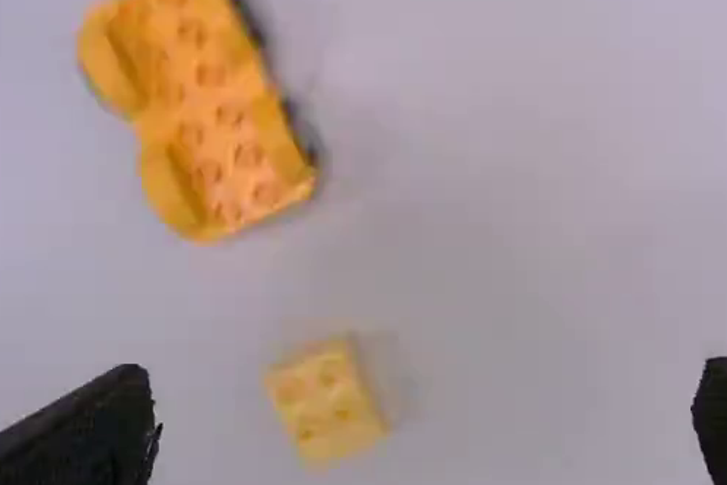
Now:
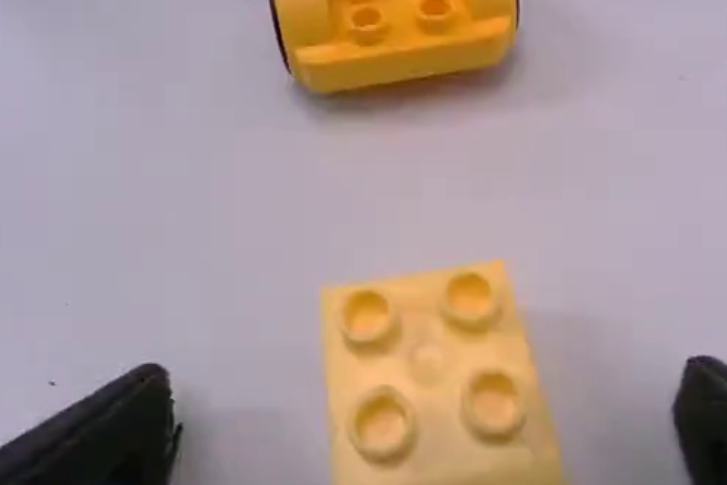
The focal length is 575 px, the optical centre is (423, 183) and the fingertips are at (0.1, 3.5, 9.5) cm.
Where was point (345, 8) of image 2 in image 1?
[201, 197]
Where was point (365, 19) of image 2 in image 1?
[218, 204]
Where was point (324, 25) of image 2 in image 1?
[193, 220]
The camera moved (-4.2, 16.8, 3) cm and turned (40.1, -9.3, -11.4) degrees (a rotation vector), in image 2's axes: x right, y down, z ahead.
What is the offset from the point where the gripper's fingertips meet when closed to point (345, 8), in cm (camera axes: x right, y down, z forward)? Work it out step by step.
Same point in image 1: (201, 197)
Lens distortion: small
With the camera's turn undone = (201, 197) rotated by (-40.1, 9.3, 11.4) degrees = (214, 618)
Disparity in y = 618 − 8 = 610 px
Pixels from centre = 618 − 183 = 435 px
Depth = (focal length × move down − pixels from centre × move ahead) ÷ disparity = (575 × 16.8 − 435 × 3) ÷ 610 = (9660 − 1305) ÷ 610 = 8355 ÷ 610 = 13.7 cm
Right of the camera = (x − centre x) × depth ÷ focal length = (345 − 423) × 13.7 ÷ 575 = -1.9 cm
Down from the camera = (y − centre y) × depth ÷ focal length = (8 − 183) × 13.7 ÷ 575 = -4.2 cm
From the fingertips = (right, down, depth) − fingertips = (-1.9, -4.2, 13.7) − (0.1, 3.5, 9.5) = (-2.0, -7.7, 4.2) cm
Between the fingers? no
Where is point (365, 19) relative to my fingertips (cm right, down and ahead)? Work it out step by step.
Same point in image 1: (218, 204)
Lens distortion: small
With the camera's turn undone = (218, 204) rotated by (-40.1, 9.3, 11.4) degrees = (229, 635)
Disparity in y = 635 − 19 = 616 px
Pixels from centre = 635 − 183 = 452 px
Depth = (focal length × move down − pixels from centre × move ahead) ÷ disparity = (575 × 16.8 − 452 × 3) ÷ 616 = (9660 − 1356) ÷ 616 = 8304 ÷ 616 = 13.5 cm
Right of the camera = (x − centre x) × depth ÷ focal length = (365 − 423) × 13.5 ÷ 575 = -1.4 cm
Down from the camera = (y − centre y) × depth ÷ focal length = (19 − 183) × 13.5 ÷ 575 = -3.9 cm
From the fingertips = (right, down, depth) − fingertips = (-1.4, -3.9, 13.5) − (0.1, 3.5, 9.5) = (-1.5, -7.4, 4.0) cm
Between the fingers? no
